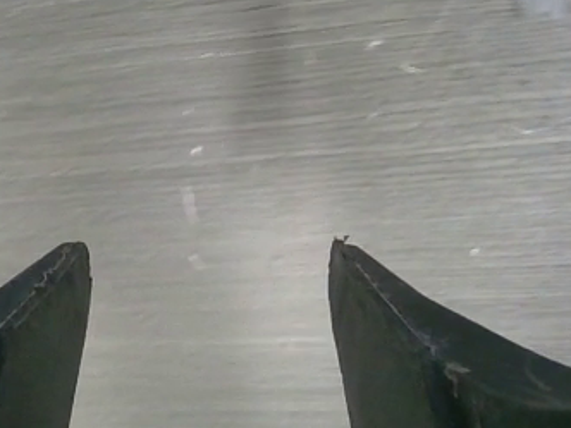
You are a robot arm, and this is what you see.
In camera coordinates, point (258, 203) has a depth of 12 inches.
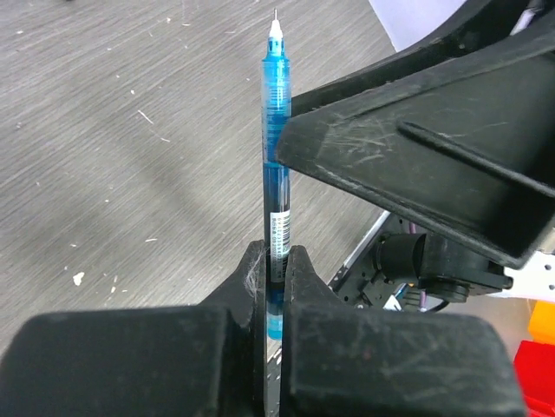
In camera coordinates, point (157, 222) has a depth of 12 inches.
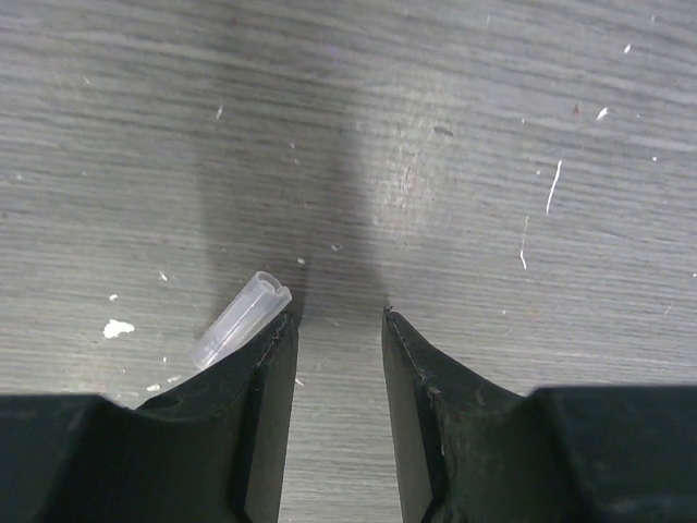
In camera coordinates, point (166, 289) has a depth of 6 inches.
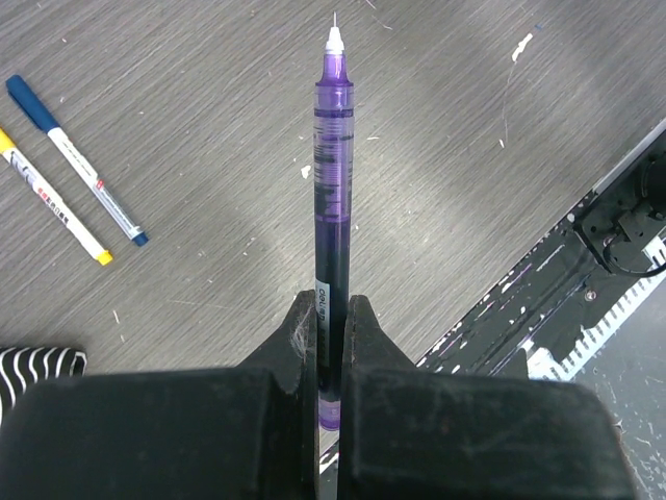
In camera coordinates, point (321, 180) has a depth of 4 inches.
